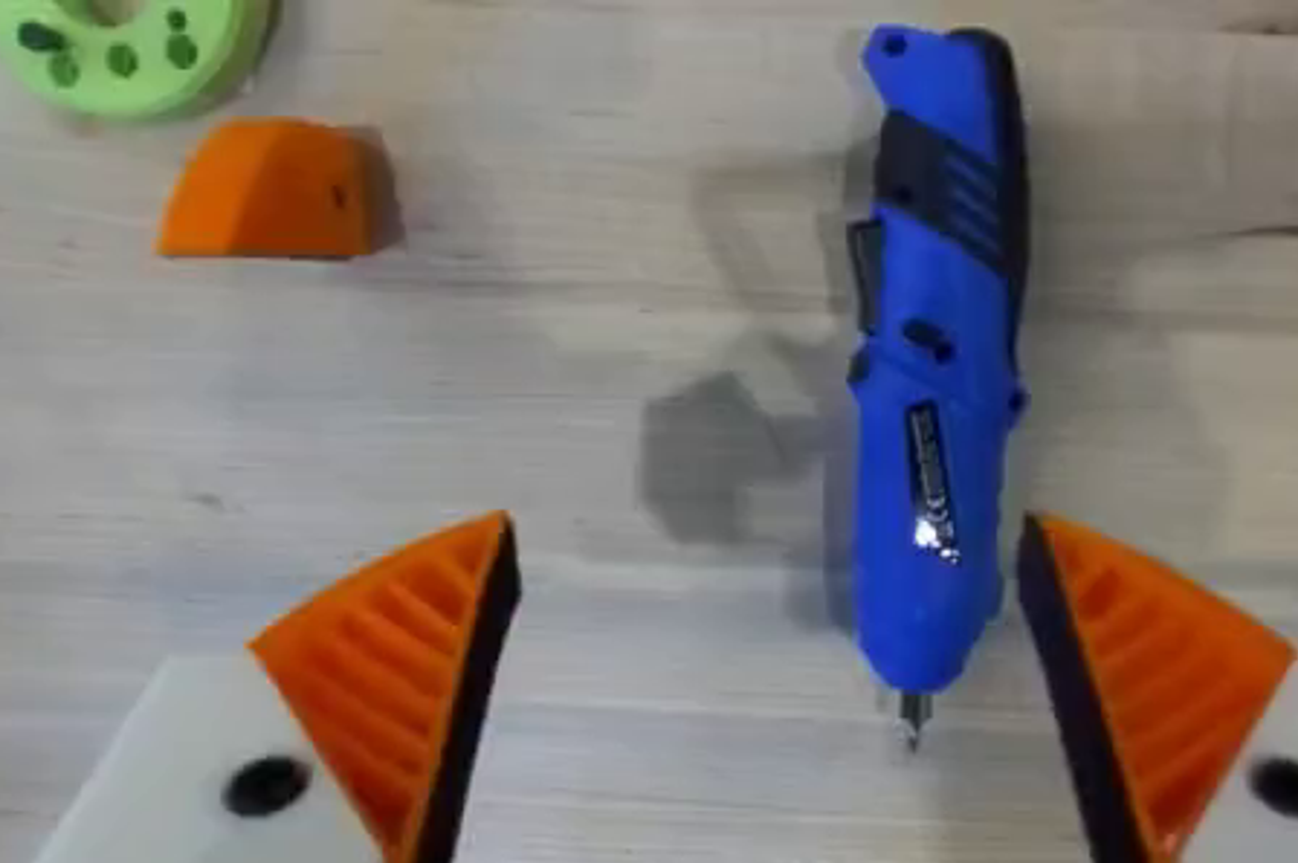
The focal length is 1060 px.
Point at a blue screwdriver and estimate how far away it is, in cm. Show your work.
Location: (937, 377)
Opposite edges: (853, 360), (1015, 363)
Size in the image = √((1015 - 853)² + (363 - 360)²) = 162 px
True size ≈ 4.9 cm
Distance = focal length × true size / size in the image = 1060 × 4.9 / 162 = 32.1 cm
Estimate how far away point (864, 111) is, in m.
0.337
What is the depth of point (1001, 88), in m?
0.302
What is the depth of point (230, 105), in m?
0.343
